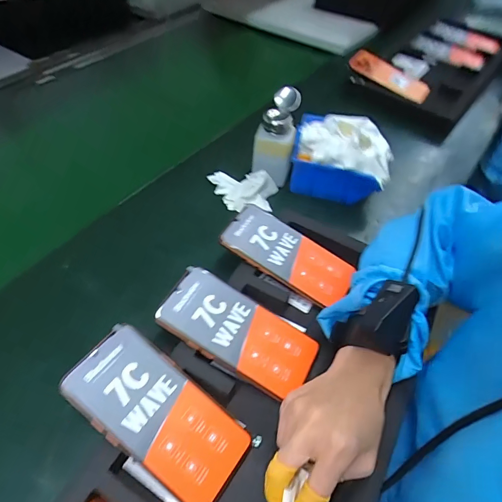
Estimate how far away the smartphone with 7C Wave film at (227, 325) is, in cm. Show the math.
Edge pixels: (171, 291), (306, 378)
Physical size ≈ 16.3 cm
Apparent size = √((306 − 171)² + (378 − 291)²) = 161 px
Focal length ≈ 370 px
Distance from the camera = focal length × physical size ÷ apparent size = 370 × 16.3 ÷ 161 = 37.5 cm
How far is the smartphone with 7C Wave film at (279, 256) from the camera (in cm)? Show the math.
Edge pixels: (232, 221), (345, 293)
Physical size ≈ 16.3 cm
Apparent size = √((345 − 232)² + (293 − 221)²) = 134 px
Distance from the camera = focal length × physical size ÷ apparent size = 370 × 16.3 ÷ 134 = 45.0 cm
